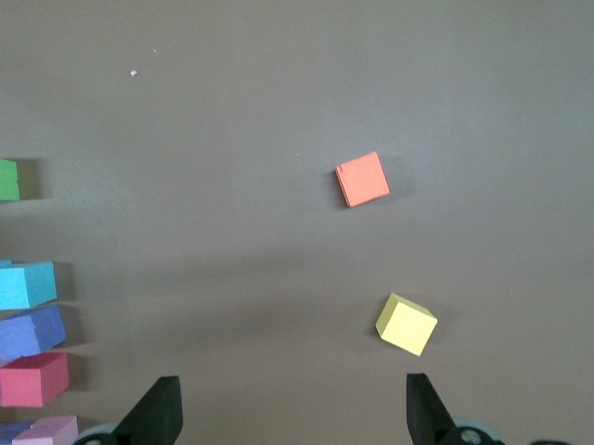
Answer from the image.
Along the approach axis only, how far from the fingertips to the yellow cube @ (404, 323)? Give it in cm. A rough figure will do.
Roughly 38 centimeters.
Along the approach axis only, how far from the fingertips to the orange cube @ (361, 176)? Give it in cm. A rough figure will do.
Roughly 38 centimeters.
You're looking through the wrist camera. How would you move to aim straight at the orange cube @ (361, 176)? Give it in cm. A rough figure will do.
Right by 7 centimeters / up by 10 centimeters.
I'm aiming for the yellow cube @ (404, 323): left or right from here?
Right.
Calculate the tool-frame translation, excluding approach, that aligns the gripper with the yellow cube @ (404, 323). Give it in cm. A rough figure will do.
Right by 14 centimeters / down by 11 centimeters.
